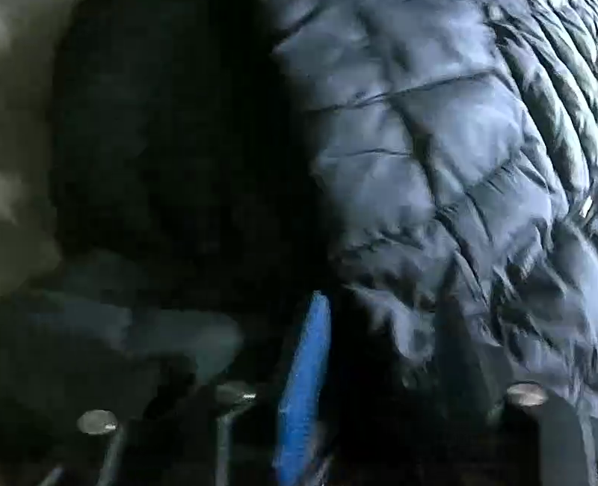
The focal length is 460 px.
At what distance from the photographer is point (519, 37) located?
247 millimetres

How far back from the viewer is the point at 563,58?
0.271 meters

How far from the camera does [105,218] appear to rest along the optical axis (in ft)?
0.524

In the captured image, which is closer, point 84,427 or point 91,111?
point 84,427

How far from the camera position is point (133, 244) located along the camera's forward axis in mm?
159

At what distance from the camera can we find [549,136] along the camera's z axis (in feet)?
0.764

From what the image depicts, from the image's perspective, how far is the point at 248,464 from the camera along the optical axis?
0.230ft

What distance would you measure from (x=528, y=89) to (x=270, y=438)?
24.6 centimetres

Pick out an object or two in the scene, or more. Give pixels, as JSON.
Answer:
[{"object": "jacket", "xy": [525, 154]}]

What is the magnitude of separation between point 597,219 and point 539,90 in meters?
0.088

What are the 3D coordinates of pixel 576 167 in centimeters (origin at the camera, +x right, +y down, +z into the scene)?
(16.8, -4.3, 23.9)

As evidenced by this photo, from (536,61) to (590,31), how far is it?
0.438ft

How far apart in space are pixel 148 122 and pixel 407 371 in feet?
0.407

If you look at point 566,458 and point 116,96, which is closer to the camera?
point 566,458

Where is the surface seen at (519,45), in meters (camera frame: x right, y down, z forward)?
(0.136, -0.123, 0.244)

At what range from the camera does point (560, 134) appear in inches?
9.33

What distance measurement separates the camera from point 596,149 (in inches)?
10.23
